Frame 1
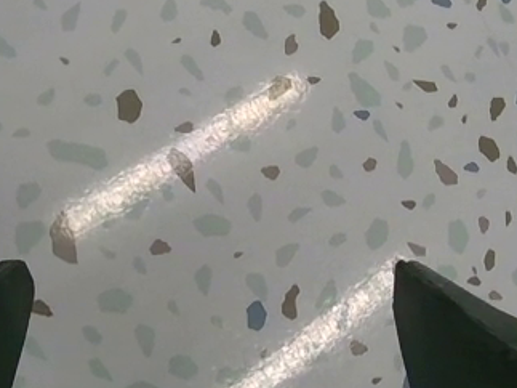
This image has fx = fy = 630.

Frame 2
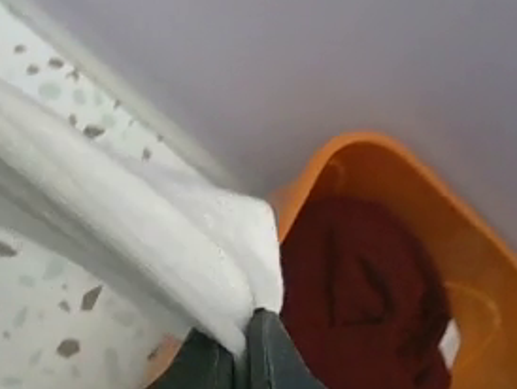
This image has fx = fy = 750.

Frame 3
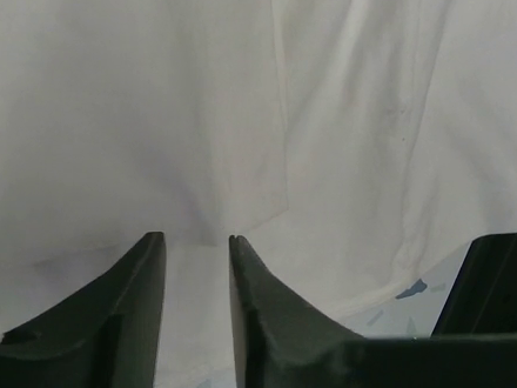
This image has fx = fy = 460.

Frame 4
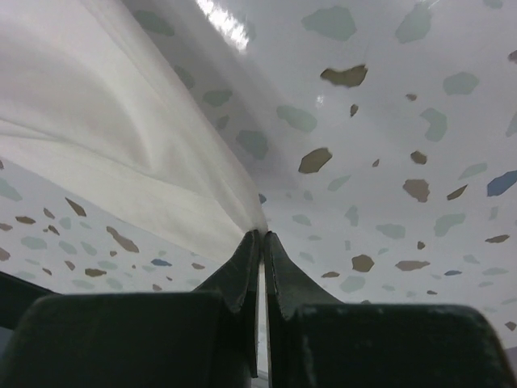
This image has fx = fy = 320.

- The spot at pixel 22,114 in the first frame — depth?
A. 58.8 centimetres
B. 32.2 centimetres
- B
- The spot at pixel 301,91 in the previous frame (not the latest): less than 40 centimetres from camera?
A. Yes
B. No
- A
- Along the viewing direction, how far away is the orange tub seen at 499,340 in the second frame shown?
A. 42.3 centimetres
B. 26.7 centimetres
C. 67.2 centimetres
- C
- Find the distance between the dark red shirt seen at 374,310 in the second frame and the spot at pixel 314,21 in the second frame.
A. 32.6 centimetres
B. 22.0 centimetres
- B
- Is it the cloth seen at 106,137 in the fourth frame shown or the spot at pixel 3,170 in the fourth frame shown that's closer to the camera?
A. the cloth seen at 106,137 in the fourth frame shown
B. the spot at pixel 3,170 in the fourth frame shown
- A
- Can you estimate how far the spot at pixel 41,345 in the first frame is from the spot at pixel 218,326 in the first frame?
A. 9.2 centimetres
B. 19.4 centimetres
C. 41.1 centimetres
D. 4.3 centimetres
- A
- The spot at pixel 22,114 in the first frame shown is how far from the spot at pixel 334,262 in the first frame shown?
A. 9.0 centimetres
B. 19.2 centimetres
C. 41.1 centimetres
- B
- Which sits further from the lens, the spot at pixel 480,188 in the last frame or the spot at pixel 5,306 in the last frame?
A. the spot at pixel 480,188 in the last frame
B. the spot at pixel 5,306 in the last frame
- B
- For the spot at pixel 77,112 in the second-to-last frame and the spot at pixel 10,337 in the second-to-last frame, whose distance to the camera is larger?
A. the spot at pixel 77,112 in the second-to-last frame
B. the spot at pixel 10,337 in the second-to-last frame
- A
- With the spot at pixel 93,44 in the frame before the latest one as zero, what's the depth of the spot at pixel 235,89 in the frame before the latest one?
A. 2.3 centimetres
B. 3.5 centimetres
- A
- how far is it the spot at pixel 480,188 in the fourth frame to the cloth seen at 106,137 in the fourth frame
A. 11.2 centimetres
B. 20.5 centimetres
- B
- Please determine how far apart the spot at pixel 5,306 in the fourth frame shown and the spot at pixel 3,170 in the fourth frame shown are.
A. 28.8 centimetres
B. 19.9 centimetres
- B
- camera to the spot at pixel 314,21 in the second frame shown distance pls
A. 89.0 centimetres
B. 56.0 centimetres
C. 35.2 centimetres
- B
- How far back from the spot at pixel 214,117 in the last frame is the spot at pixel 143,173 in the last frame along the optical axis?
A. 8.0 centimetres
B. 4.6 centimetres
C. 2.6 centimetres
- C
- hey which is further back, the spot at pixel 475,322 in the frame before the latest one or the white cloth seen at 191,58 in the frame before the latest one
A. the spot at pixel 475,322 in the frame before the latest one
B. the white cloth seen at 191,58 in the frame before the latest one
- A
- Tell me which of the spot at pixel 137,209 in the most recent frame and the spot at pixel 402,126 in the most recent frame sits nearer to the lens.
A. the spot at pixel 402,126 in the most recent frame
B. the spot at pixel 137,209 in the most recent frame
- A
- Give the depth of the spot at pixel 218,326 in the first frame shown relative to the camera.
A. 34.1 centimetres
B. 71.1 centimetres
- A
